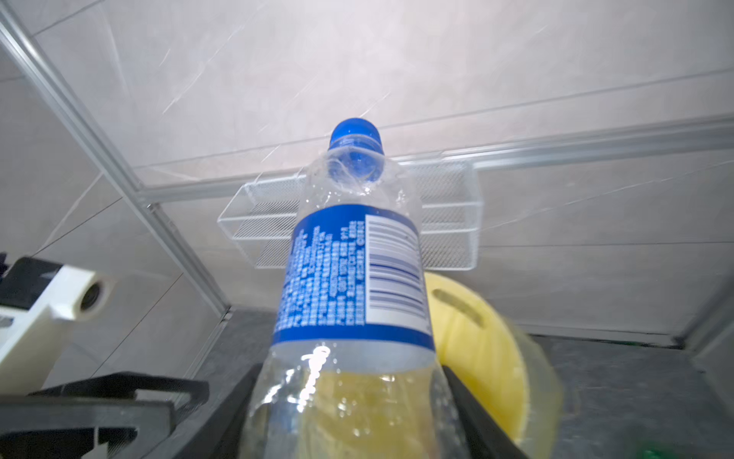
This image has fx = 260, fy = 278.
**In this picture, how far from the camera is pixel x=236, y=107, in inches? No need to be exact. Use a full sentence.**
Pixel x=236, y=107 is at a depth of 18in.

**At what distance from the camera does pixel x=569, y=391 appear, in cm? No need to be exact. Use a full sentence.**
In this image, the depth of pixel x=569, y=391 is roughly 50cm.

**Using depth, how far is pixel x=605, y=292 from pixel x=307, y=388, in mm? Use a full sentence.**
Measured in 3D, the distance from pixel x=605, y=292 to pixel x=307, y=388 is 701mm.

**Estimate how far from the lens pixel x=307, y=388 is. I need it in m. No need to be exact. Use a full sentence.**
In this image, the depth of pixel x=307, y=388 is roughly 0.06m.

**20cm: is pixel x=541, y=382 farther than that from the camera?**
yes

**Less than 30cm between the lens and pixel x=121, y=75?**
no

